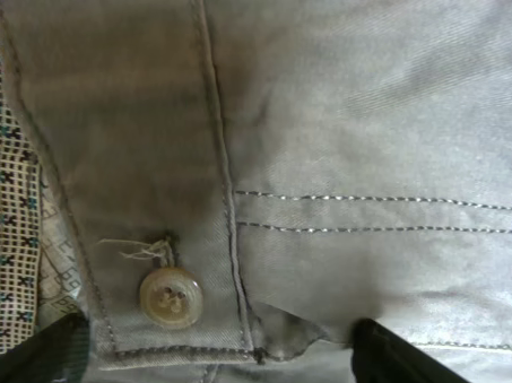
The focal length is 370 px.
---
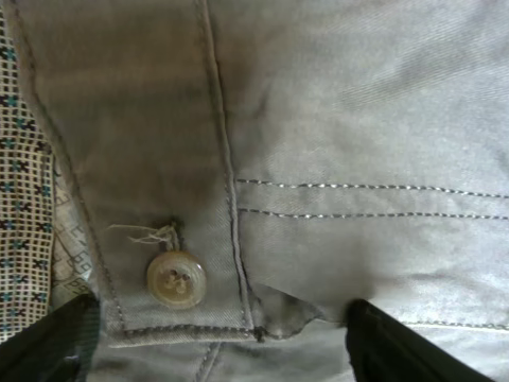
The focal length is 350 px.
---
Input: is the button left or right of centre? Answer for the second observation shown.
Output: left
